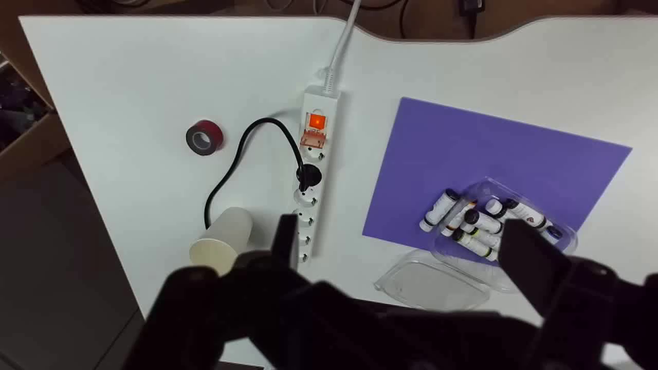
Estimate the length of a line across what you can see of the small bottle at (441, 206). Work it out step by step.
Physical span ≈ 8.3 cm
Endpoints: (423, 230), (454, 191)
Span in the image = √((454 − 423)² + (230 − 191)²) = 50 px
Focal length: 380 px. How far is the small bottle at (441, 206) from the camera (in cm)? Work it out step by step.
Depth = focal length × physical span / span in the image = 380 × 8.3 / 50 = 63.1 cm
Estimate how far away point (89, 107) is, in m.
0.609
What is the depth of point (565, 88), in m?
0.494
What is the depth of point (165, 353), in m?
0.080
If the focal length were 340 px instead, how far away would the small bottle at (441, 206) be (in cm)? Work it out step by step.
Depth = focal length × physical span / span in the image = 340 × 8.3 / 50 = 56.4 cm
